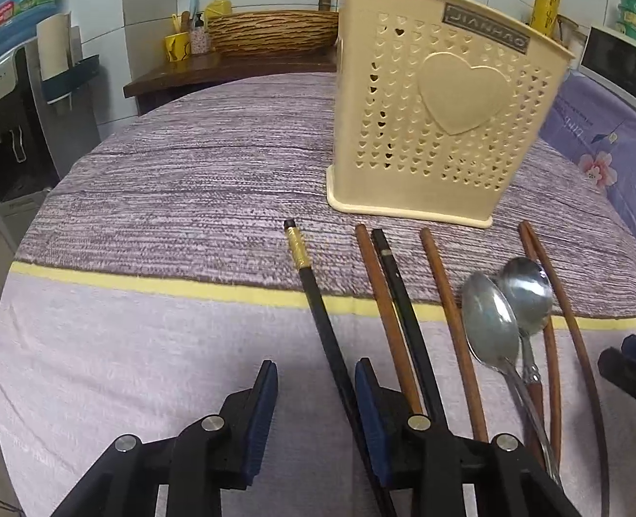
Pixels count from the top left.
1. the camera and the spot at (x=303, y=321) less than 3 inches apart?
no
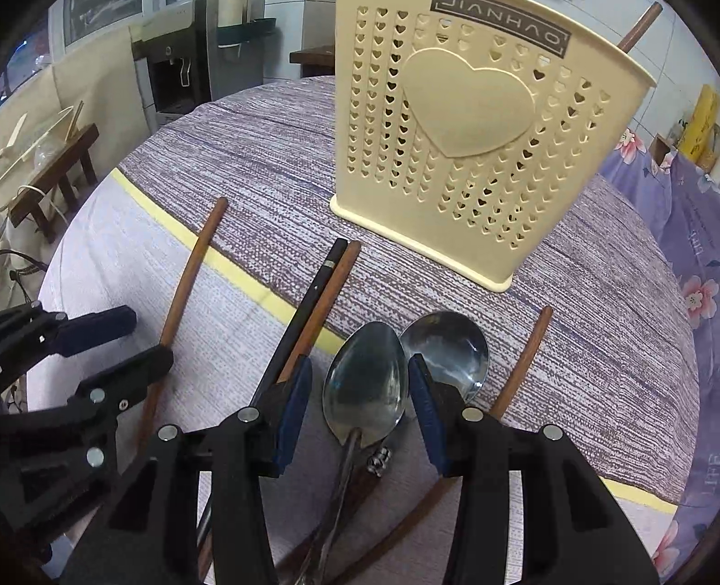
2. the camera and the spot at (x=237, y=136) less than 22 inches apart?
yes
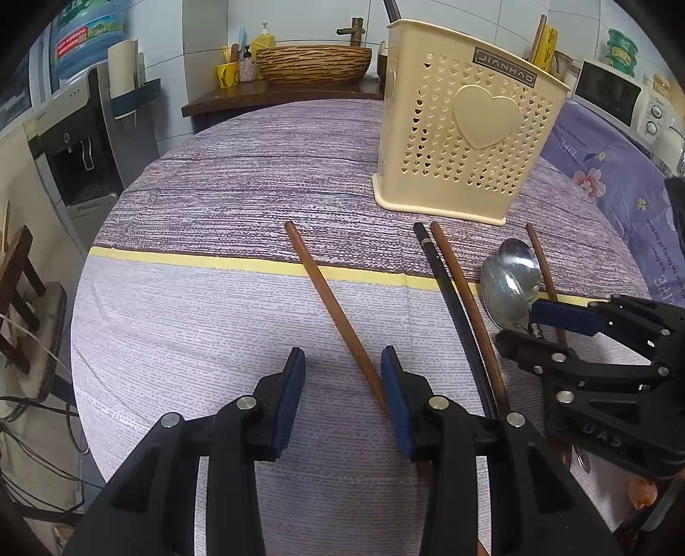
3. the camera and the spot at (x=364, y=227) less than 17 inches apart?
yes
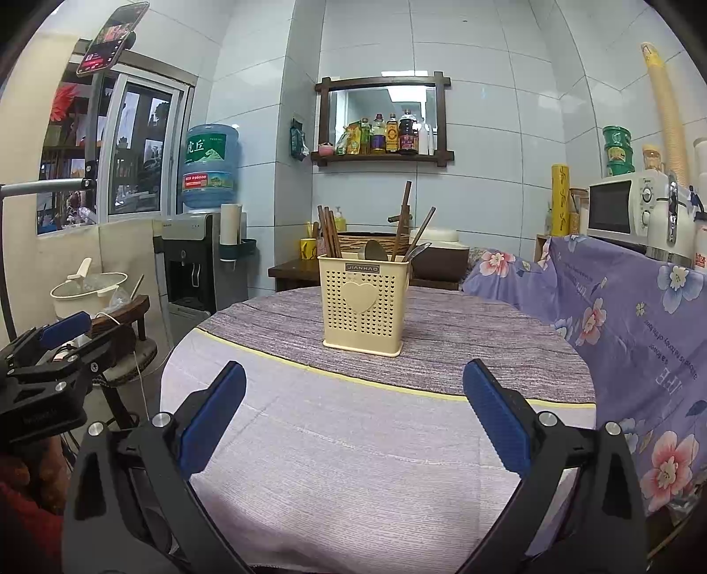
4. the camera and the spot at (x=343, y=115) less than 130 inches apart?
yes
